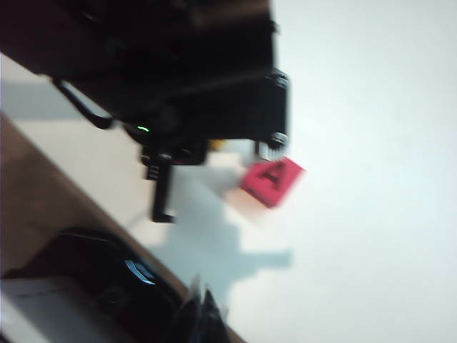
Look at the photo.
The distance between the lens and the red block is 0.351 metres.
Relative to the end effector, the red block falls on the right.
